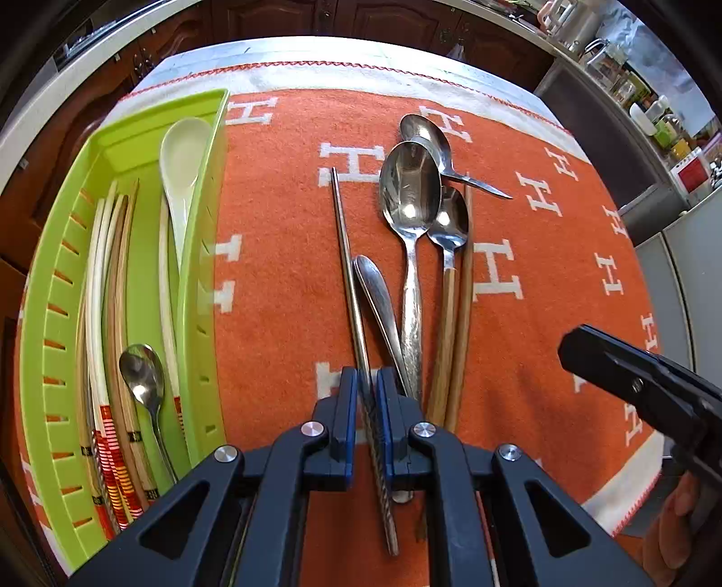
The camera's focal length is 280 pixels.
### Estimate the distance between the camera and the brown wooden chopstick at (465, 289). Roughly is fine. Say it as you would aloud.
fifteen centimetres

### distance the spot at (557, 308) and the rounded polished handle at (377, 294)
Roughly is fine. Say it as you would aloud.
fourteen centimetres

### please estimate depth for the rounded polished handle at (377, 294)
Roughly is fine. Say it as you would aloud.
fourteen centimetres

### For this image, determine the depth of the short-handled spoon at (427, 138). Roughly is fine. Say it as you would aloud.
eighteen centimetres

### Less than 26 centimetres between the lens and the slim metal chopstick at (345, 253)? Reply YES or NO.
YES

